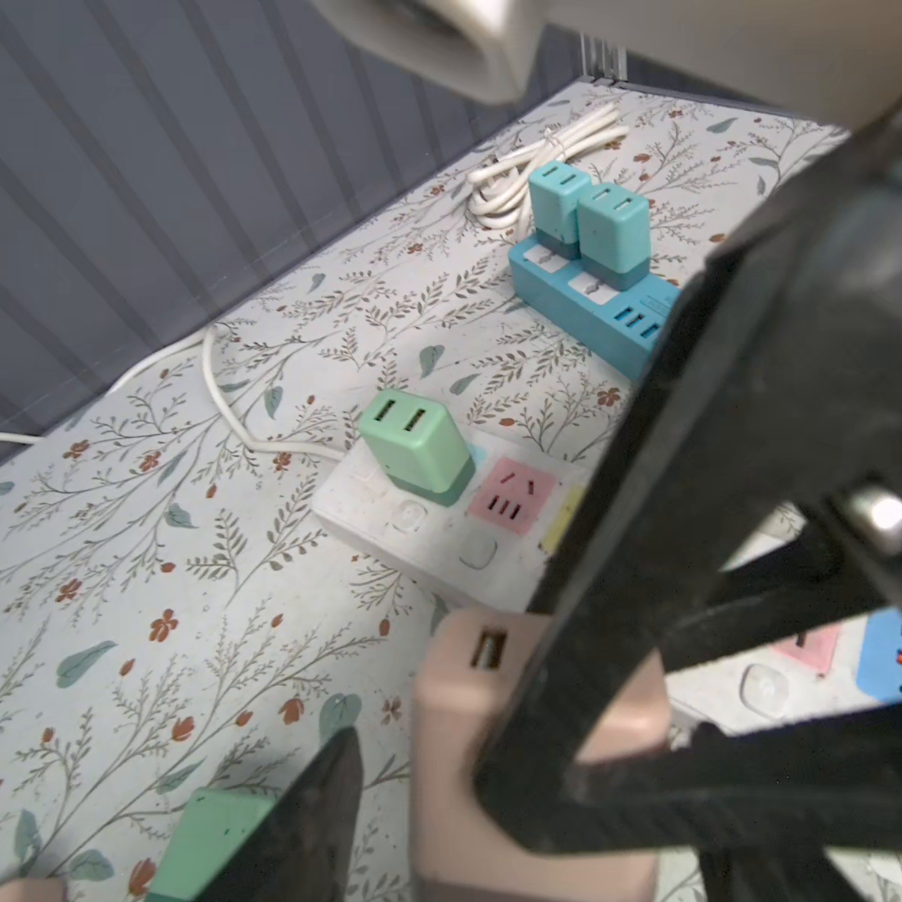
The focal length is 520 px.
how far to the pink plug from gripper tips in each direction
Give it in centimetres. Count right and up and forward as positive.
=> -0.8, 2.1, -0.9
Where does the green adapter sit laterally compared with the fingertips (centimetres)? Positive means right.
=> -4.3
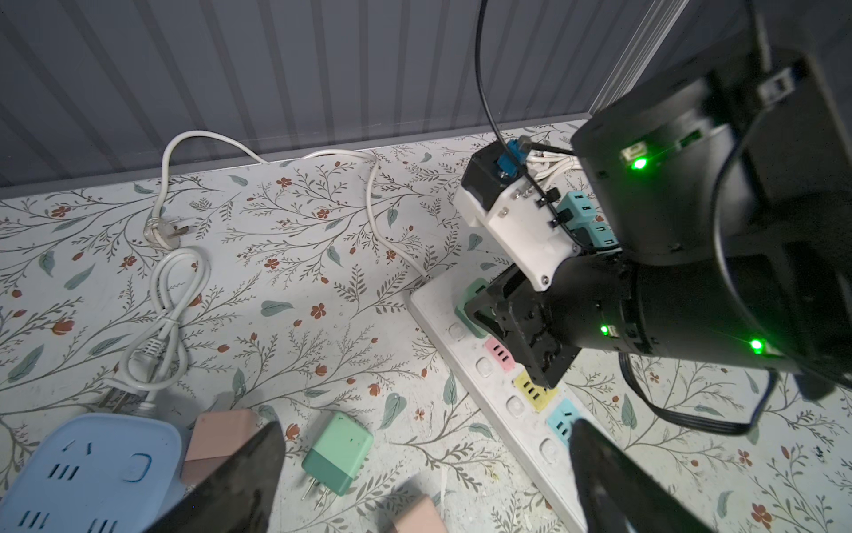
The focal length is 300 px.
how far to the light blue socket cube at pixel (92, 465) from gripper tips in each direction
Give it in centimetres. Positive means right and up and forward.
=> -23.7, -12.7, 7.3
